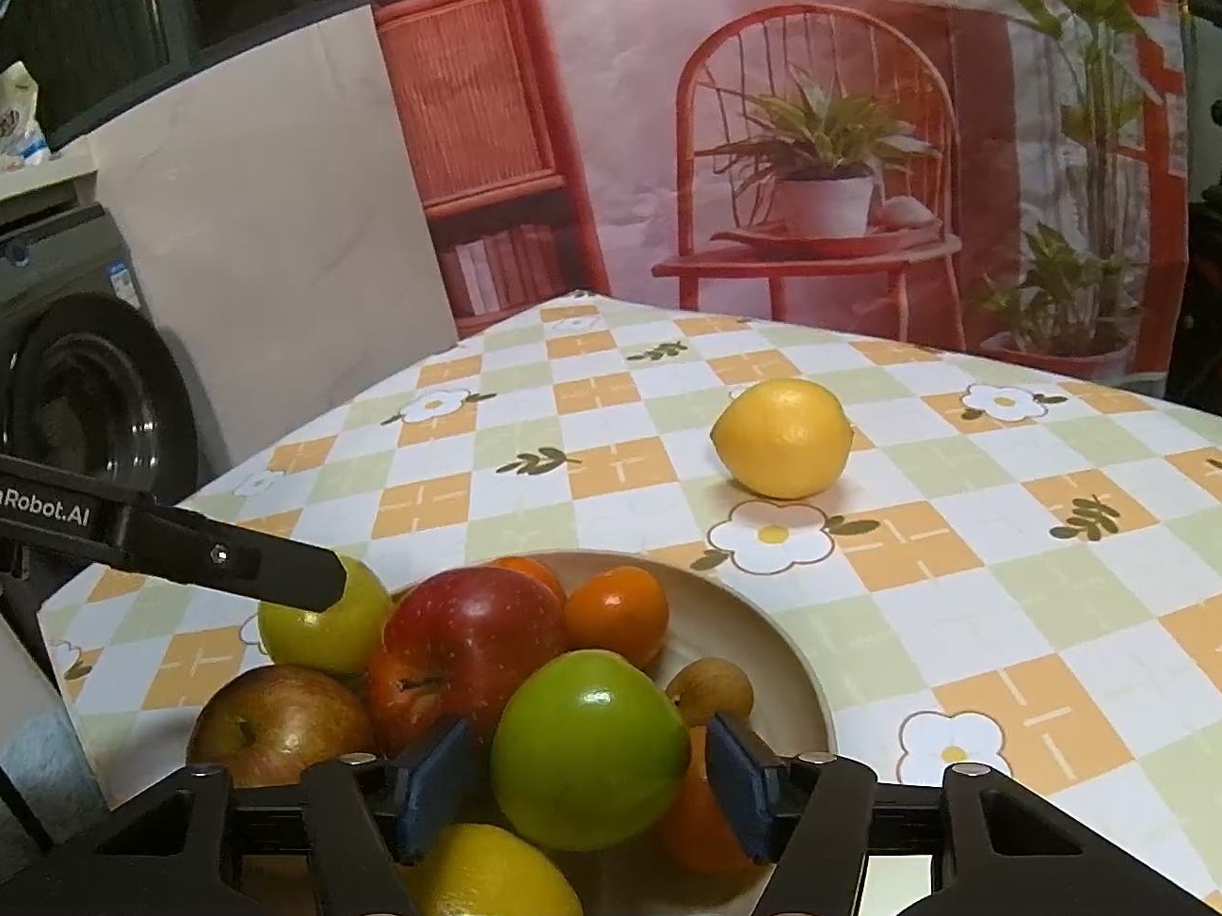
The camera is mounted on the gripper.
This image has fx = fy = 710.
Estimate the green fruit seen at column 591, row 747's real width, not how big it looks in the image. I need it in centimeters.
Probably around 4 centimeters.
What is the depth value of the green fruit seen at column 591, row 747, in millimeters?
I'd estimate 123 millimeters.
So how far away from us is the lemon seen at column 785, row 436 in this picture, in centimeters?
The depth is 29 centimeters.
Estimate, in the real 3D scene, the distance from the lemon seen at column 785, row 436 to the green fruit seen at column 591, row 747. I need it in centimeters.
Straight line: 21 centimeters.
